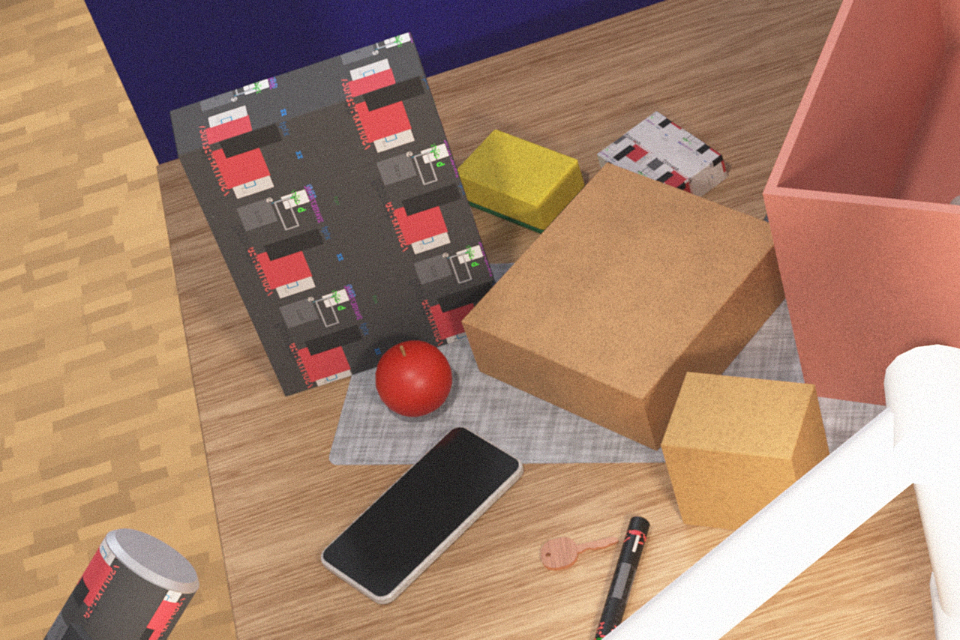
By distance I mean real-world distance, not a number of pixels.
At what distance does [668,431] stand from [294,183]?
0.344 meters

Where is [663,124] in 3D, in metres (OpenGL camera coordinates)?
(0.155, 0.166, -2.145)

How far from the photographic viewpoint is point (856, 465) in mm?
1395

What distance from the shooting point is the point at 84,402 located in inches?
117.82

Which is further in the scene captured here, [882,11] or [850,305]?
[882,11]

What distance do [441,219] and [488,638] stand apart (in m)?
0.335

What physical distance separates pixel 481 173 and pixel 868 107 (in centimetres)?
34.9

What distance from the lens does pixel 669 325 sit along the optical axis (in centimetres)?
193.7

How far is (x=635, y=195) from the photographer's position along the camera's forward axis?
6.703 feet

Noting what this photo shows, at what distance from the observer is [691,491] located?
72.75 inches

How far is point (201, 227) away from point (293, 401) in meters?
0.245

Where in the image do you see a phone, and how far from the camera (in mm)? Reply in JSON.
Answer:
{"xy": [421, 514], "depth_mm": 1940}

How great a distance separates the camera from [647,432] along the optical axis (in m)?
1.925

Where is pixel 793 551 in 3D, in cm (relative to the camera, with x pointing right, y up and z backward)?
(17.3, -12.8, -139.9)

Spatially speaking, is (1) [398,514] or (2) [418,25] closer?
(1) [398,514]

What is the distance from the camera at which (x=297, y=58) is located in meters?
2.359

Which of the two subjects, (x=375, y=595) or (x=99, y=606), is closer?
(x=99, y=606)

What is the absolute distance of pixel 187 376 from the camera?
2981mm
